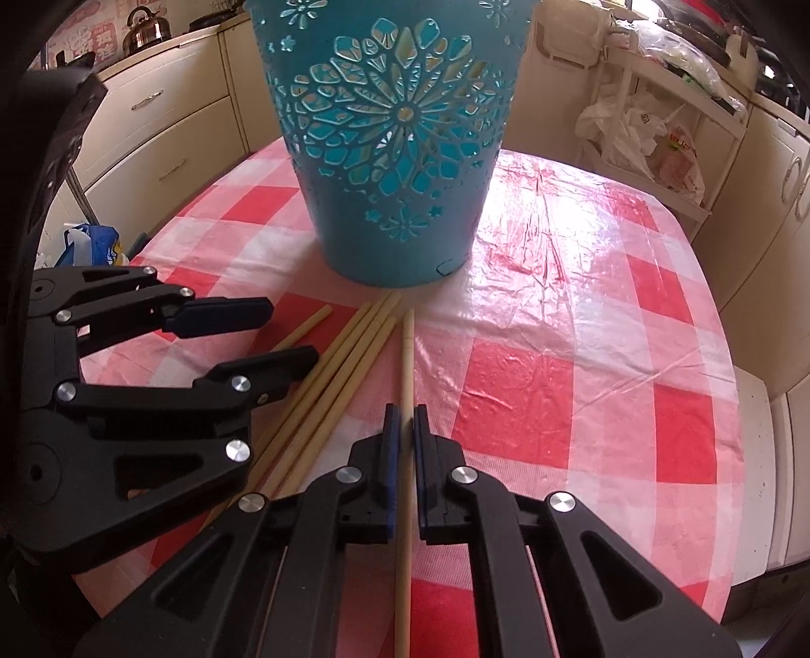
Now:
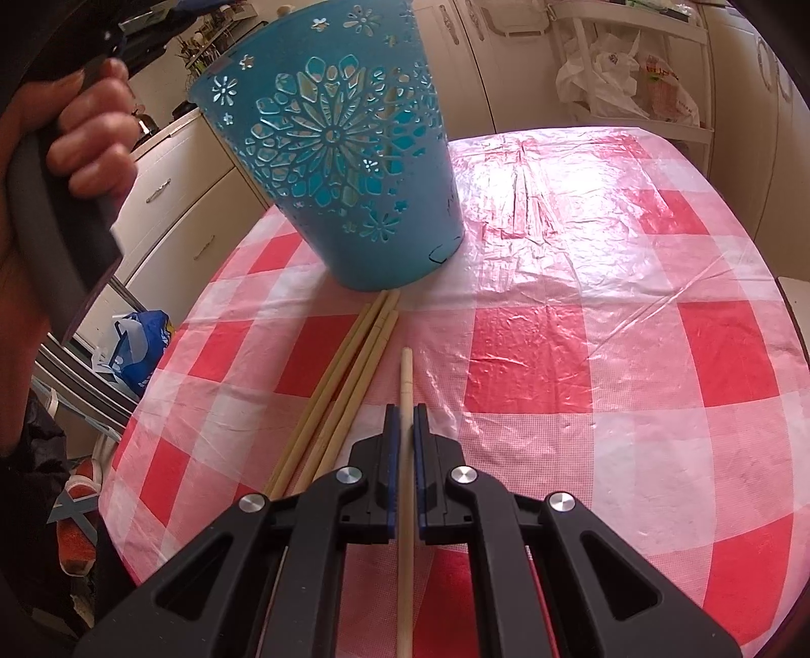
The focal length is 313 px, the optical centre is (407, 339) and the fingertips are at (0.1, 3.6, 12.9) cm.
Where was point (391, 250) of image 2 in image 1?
[403, 250]
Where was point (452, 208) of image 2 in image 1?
[475, 225]
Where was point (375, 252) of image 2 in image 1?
[386, 247]
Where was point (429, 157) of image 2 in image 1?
[481, 171]
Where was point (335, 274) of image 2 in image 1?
[327, 253]
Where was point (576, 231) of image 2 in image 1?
[580, 284]
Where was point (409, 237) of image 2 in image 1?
[427, 243]
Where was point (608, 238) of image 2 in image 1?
[607, 301]
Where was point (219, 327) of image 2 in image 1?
[178, 273]
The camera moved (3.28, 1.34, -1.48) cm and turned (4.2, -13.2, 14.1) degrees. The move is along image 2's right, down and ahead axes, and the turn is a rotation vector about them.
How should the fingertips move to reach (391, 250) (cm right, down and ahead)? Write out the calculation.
Match in image 1: (403, 250)
Lens distortion: small
Corrected for the turn = (403, 250) rotated by (-4.2, 13.2, -14.1) degrees = (456, 268)
Parallax in x = 456 - 391 = 65 px
Pixels from centre = 456 - 407 = 49 px
Depth = (focal length × move right - pixels from centre × move ahead) / parallax = (313 × 3.28 - 49 × (-1.48)) / 65 = (1026.64 - (-72.52)) / 65 = 1099.16 / 65 = 16.9 cm
Right of the camera ≈ -0.9 cm
Down from the camera ≈ -5.0 cm
From the fingertips = (right, down, depth) - fingertips = (-0.9, -5.0, 16.9) - (0.1, 3.6, 12.9) = (-1.0, -8.6, 4.0) cm
Is that point where the fingertips would close? no
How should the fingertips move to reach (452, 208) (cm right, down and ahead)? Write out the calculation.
Match in image 1: (475, 225)
Lens distortion: small
Corrected for the turn = (475, 225) rotated by (-4.2, 13.2, -14.1) degrees = (523, 221)
Parallax in x = 523 - 452 = 71 px
Pixels from centre = 523 - 407 = 116 px
Depth = (focal length × move right - pixels from centre × move ahead) / parallax = (313 × 3.28 - 116 × (-1.48)) / 71 = (1026.64 - (-171.68)) / 71 = 1198.32 / 71 = 16.9 cm
Right of the camera ≈ 2.7 cm
Down from the camera ≈ -7.6 cm
From the fingertips = (right, down, depth) - fingertips = (2.7, -7.6, 16.9) - (0.1, 3.6, 12.9) = (2.6, -11.2, 4.0) cm
Is that point where the fingertips would close? no
